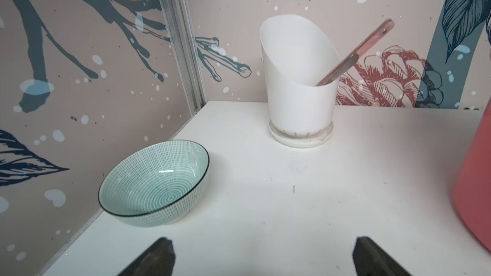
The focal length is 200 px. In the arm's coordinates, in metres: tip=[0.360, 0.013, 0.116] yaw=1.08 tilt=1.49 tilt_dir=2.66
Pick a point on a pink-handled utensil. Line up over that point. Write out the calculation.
Pink-handled utensil: at (363, 47)
Where the gripper would land: below the picture
Gap right in the picture ~ 0.129 m
Gap up in the picture ~ 0.215 m
Picture right, in the arm's axes = (cos(yaw), sin(yaw)) = (cos(1.08), sin(1.08)) = (0.471, 0.882)
Picture up, in the arm's axes = (-sin(yaw), cos(yaw)) = (-0.882, 0.471)
Move = gap right * picture right + gap up * picture up = 0.129 * (0.471, 0.882) + 0.215 * (-0.882, 0.471) = (-0.129, 0.215) m
New position = tip + move = (0.360, 0.013) + (-0.129, 0.215) = (0.231, 0.228) m
Length of the move = sqrt((-0.129)**2 + 0.215**2) = 0.251 m
Lined up before the move (within 0.02 m)? 0.251 >= 0.02, so no
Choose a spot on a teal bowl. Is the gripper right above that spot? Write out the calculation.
Teal bowl: at (154, 183)
Where the gripper would land: below the picture
Gap right in the picture ~ -0.148 m
Gap up in the picture ~ 0.132 m
Picture right, in the arm's axes = (cos(yaw), sin(yaw)) = (cos(1.08), sin(1.08)) = (0.471, 0.882)
Picture up, in the arm's axes = (-sin(yaw), cos(yaw)) = (-0.882, 0.471)
Move = gap right * picture right + gap up * picture up = -0.148 * (0.471, 0.882) + 0.132 * (-0.882, 0.471) = (-0.186, -0.068) m
New position = tip + move = (0.360, 0.013) + (-0.186, -0.068) = (0.174, -0.055) m
Length of the move = sqrt((-0.186)**2 + (-0.068)**2) = 0.198 m
Lined up (within 0.02 m)? 0.198 >= 0.02, so no
